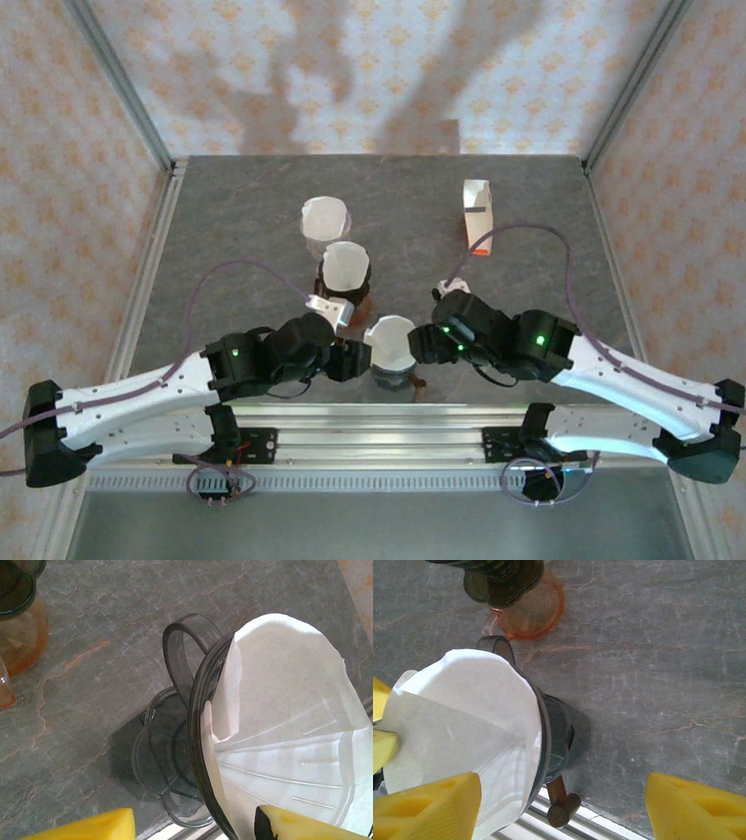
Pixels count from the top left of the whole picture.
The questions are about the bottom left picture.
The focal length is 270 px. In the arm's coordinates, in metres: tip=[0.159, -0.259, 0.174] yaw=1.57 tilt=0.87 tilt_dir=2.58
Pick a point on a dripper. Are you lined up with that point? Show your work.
Dripper: at (198, 734)
Where the gripper would land if lowered straight down: (194, 819)
Offset right in the image ≈ -0.004 m
Offset up in the image ≈ 0.028 m
Image right, in the arm's axes = (cos(yaw), sin(yaw)) = (cos(1.57), sin(1.57)) = (0.001, 1.000)
Image up, in the arm's axes = (-sin(yaw), cos(yaw)) = (-1.000, 0.001)
Move = offset right · image right + offset up · image up = -0.004 · (0.001, 1.000) + 0.028 · (-1.000, 0.001) = (-0.028, -0.004) m
Goal = tip + move = (0.159, -0.259) + (-0.028, -0.004) = (0.131, -0.263) m
Distance to move = √((-0.028)² + (-0.004)²) = 0.028 m
Lined up (within 0.02 m)? 0.028 ≥ 0.02, so no
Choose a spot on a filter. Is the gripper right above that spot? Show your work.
Filter: at (296, 734)
Where the gripper would land if lowered straight down: (194, 819)
Offset right in the image ≈ 0.076 m
Offset up in the image ≈ 0.040 m
Image right, in the arm's axes = (cos(yaw), sin(yaw)) = (cos(1.57), sin(1.57)) = (0.001, 1.000)
Image up, in the arm's axes = (-sin(yaw), cos(yaw)) = (-1.000, 0.001)
Move = offset right · image right + offset up · image up = 0.076 · (0.001, 1.000) + 0.040 · (-1.000, 0.001) = (-0.040, 0.076) m
Goal = tip + move = (0.159, -0.259) + (-0.040, 0.076) = (0.119, -0.183) m
Distance to move = √((-0.040)² + 0.076²) = 0.086 m
Lined up (within 0.02 m)? 0.086 ≥ 0.02, so no
